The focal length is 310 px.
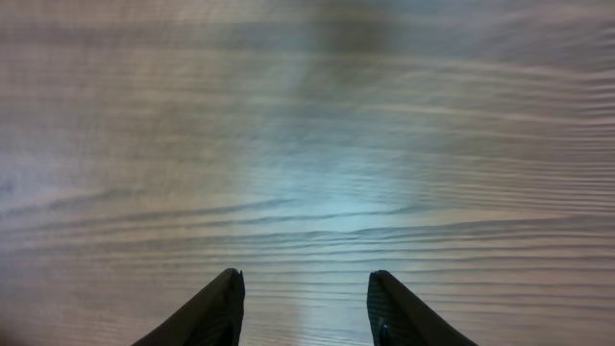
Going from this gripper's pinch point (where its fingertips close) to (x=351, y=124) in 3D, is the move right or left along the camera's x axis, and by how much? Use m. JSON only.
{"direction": "right", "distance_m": 0.023}

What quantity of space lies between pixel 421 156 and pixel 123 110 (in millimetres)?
157

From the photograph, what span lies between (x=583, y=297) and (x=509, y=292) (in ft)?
0.132

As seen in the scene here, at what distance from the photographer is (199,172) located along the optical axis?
0.581 ft

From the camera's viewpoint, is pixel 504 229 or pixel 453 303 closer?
pixel 504 229

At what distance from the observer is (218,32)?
14.1 cm

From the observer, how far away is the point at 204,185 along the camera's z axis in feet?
0.593

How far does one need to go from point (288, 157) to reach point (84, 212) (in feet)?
0.481

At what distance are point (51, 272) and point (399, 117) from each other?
0.276m

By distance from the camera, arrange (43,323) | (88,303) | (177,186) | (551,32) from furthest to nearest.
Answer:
(43,323), (88,303), (177,186), (551,32)

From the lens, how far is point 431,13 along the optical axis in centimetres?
12.7

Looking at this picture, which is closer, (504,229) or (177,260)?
(504,229)

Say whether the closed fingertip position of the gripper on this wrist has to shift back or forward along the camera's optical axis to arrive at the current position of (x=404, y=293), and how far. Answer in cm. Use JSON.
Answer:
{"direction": "back", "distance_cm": 2.1}

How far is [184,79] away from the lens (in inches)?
6.01

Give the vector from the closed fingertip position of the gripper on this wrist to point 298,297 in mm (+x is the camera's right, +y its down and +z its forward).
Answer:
(-4, 52, 119)

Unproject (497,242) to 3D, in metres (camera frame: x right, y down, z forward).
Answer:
(0.108, 0.040, 0.174)

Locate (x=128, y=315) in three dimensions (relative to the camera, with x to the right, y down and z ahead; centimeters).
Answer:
(-14.3, 11.7, 25.1)

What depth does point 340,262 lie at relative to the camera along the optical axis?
0.195m

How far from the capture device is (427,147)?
0.503ft

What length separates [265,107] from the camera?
15.4cm

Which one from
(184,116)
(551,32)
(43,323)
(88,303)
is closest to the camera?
(551,32)

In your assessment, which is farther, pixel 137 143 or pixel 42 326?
pixel 42 326

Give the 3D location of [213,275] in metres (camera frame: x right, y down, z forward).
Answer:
(-0.063, 0.072, 0.215)

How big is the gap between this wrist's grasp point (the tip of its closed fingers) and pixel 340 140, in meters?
0.082

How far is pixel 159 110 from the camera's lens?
0.162 metres

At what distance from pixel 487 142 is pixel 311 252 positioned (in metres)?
0.114
